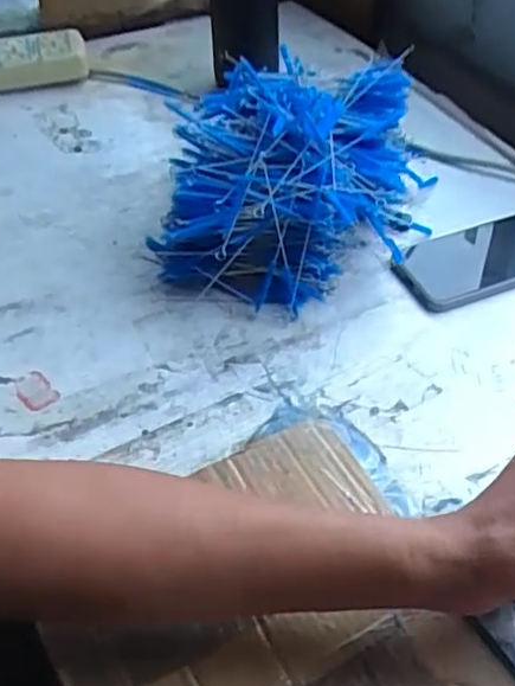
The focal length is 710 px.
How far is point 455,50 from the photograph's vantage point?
1.008 m

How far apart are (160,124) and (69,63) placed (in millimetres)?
153

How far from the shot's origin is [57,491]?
1.143ft

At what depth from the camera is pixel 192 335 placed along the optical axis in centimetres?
57.3

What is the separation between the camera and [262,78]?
61.2 centimetres

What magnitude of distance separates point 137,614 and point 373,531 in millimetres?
125

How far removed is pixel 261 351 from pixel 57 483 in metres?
0.242

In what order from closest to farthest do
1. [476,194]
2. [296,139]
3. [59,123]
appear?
[296,139] → [476,194] → [59,123]

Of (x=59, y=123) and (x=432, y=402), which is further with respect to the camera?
(x=59, y=123)

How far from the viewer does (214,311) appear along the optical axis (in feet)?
1.959

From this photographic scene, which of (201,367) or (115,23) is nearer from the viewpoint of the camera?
(201,367)

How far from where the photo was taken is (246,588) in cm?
34.6

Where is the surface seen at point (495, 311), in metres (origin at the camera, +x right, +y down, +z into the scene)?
(0.205, -0.027, 0.597)

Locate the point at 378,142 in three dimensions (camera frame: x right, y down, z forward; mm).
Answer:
(104, -169, 610)

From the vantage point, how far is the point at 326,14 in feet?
3.581

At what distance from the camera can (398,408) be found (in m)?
0.517

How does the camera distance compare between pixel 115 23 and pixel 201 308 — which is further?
pixel 115 23

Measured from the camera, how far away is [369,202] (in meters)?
0.558

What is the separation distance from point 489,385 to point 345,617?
0.228 m

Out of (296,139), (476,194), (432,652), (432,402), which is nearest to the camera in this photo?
(432,652)

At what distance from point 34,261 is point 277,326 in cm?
22.9

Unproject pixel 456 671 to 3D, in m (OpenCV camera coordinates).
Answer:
(0.111, 0.183, 0.373)

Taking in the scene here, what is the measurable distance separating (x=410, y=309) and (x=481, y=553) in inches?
11.84
